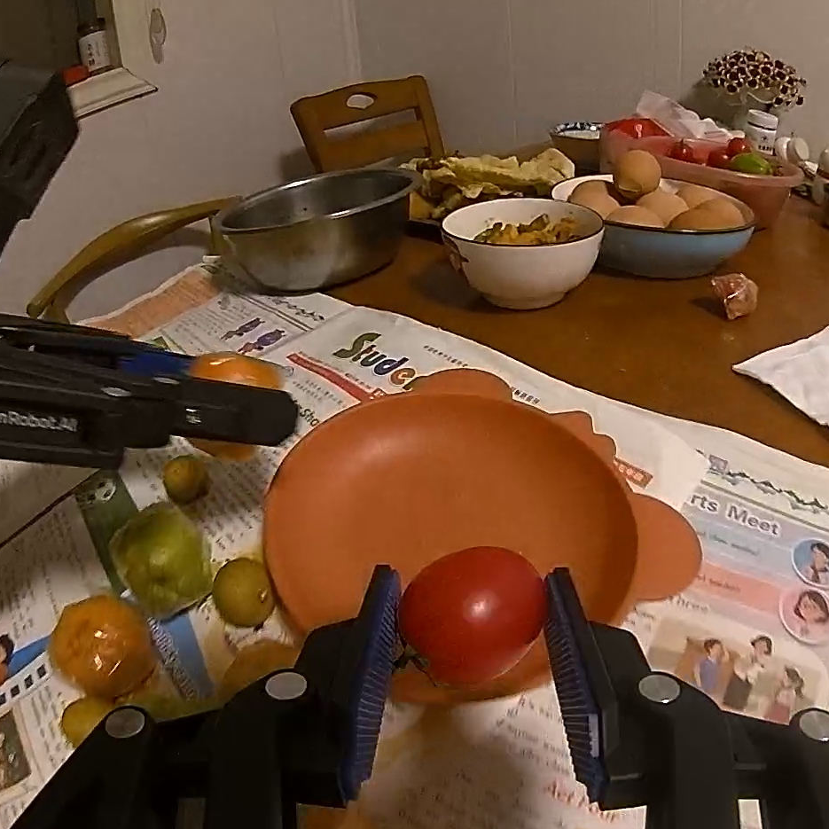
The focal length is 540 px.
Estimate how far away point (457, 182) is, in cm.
51.2
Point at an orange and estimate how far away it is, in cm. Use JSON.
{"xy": [234, 371], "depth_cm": 16.9}
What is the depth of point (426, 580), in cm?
11.3
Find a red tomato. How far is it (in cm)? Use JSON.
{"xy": [473, 615], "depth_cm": 10.6}
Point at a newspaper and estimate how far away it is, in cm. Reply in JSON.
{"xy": [788, 575], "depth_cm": 19.4}
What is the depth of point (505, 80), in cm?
106.5
